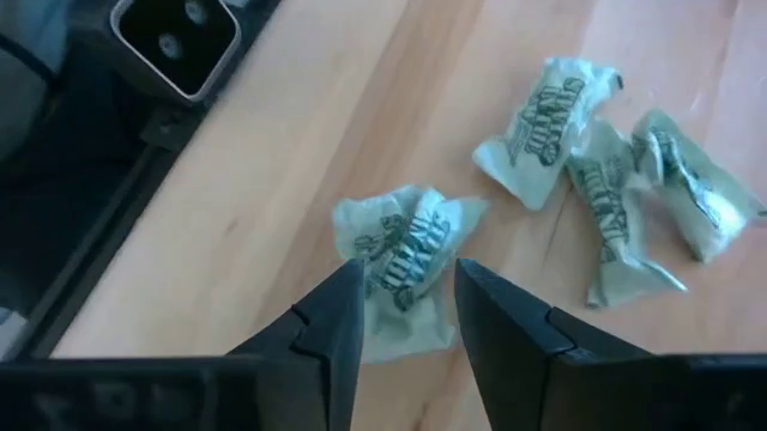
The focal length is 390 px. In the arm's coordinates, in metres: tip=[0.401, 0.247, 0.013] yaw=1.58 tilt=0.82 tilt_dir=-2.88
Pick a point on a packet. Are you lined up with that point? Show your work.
Packet: pixel (406, 244)
Spot straight below the gripper: (421, 282)
Offset right in the image ~ -0.004 m
Offset up in the image ~ 0.010 m
Image right, in the arm's axes = (cos(yaw), sin(yaw)) = (cos(1.58), sin(1.58)) = (-0.009, 1.000)
Image up, in the arm's axes = (-sin(yaw), cos(yaw)) = (-1.000, -0.009)
Move = offset right * image right + offset up * image up = -0.004 * (-0.009, 1.000) + 0.010 * (-1.000, -0.009) = (-0.010, -0.004) m
New position = tip + move = (0.401, 0.247) + (-0.010, -0.004) = (0.391, 0.243) m
Length of the move = sqrt((-0.010)**2 + (-0.004)**2) = 0.011 m
Lined up (within 0.02 m)? 0.011 < 0.02, so yes
